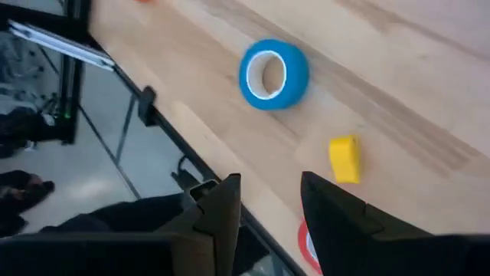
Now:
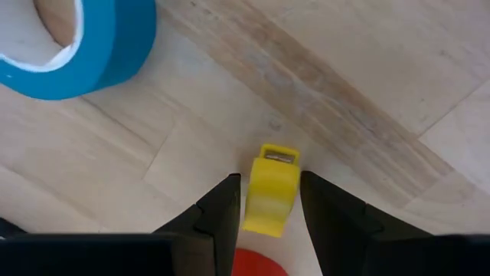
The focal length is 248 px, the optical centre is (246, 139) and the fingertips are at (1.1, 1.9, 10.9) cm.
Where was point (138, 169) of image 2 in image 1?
[290, 150]
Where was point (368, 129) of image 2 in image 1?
[414, 127]
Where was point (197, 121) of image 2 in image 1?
[322, 125]
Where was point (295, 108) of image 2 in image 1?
[372, 117]
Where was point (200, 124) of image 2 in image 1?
[324, 126]
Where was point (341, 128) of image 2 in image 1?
[397, 126]
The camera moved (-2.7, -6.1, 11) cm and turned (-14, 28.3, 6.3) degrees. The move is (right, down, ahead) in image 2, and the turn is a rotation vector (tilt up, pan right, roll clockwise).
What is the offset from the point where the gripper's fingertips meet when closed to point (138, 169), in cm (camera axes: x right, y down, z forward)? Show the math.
Match in image 1: (290, 150)
Lens distortion: small
With the camera's turn undone = (290, 150) rotated by (14, -28.3, -6.3) degrees = (161, 89)
Disparity in y = 89 - 169 = -80 px
Pixels from centre = 89 - 139 = -50 px
Depth = (focal length * move down - pixels from centre * move ahead) / disparity = (248 * (-6.1) - (-50) * 11) / (-80) = (-1512.8 - (-550)) / (-80) = -962.8 / (-80) = 12.0 cm
Right of the camera = (x - centre x) * depth / focal length = (138 - 246) * 12.0 / 248 = -5.2 cm
Down from the camera = (y - centre y) * depth / focal length = (169 - 139) * 12.0 / 248 = 1.5 cm
Offset = (right, down, depth) - fingertips = (-5.2, 1.5, 12.0) - (1.1, 1.9, 10.9) = (-6.3, -0.4, 1.1) cm
Would the fingertips close on that exact spot? no
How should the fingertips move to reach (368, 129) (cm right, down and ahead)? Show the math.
Match in image 1: (414, 127)
Lens distortion: small
With the camera's turn undone = (414, 127) rotated by (14, -28.3, -6.3) degrees = (270, 61)
Disparity in x = 270 - 368 = -98 px
Pixels from centre = 270 - 246 = 24 px
Depth = (focal length * move right - pixels from centre * move ahead) / disparity = (248 * (-2.7) - 24 * 11) / (-98) = (-669.6 - 264) / (-98) = -933.6 / (-98) = 9.5 cm
Right of the camera = (x - centre x) * depth / focal length = (368 - 246) * 9.5 / 248 = 4.7 cm
Down from the camera = (y - centre y) * depth / focal length = (129 - 139) * 9.5 / 248 = -0.4 cm
Offset = (right, down, depth) - fingertips = (4.7, -0.4, 9.5) - (1.1, 1.9, 10.9) = (3.6, -2.3, -1.4) cm
Would the fingertips close on that exact spot? no
